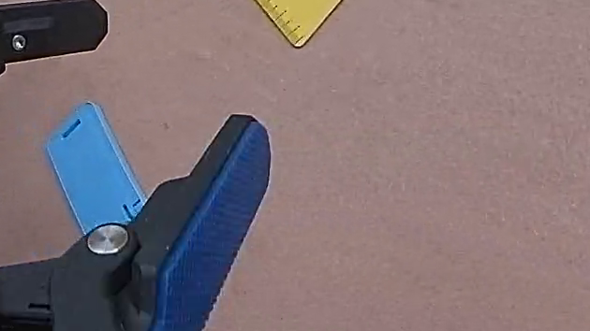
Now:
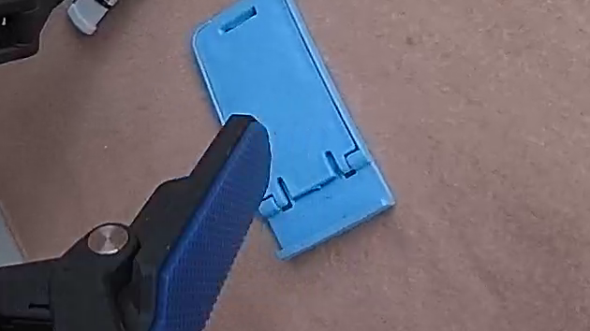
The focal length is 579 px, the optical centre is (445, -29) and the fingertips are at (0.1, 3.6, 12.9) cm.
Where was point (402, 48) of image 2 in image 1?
[159, 130]
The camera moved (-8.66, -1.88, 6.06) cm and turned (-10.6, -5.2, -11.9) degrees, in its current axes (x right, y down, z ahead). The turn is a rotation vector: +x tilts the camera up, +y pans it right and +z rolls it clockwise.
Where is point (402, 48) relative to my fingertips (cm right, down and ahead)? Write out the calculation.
In image 1: (159, 130)
Lens distortion: too large to triangulate
Depth: about 15.3 cm
Right of the camera = (x - centre x) * depth / focal length = (402 - 445) * 15.3 / 579 = -1.1 cm
Down from the camera = (y - centre y) * depth / focal length = (48 - (-29)) * 15.3 / 579 = 2.0 cm
Offset = (right, down, depth) - fingertips = (-1.1, 2.0, 15.3) - (0.1, 3.6, 12.9) = (-1.2, -1.6, 2.4) cm
Would closing now pinch that exact spot? no
